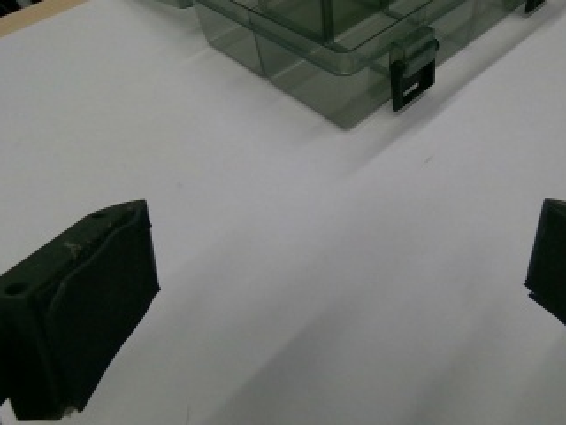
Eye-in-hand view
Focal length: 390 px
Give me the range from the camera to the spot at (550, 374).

I'd estimate 108 millimeters.

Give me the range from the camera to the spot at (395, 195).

I'd estimate 157 millimeters.

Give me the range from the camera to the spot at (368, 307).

I'd estimate 131 millimeters.

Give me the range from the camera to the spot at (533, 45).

I'd estimate 202 millimeters.

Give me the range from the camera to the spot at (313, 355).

I'd estimate 125 millimeters.

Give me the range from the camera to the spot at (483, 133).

I'd estimate 169 millimeters.

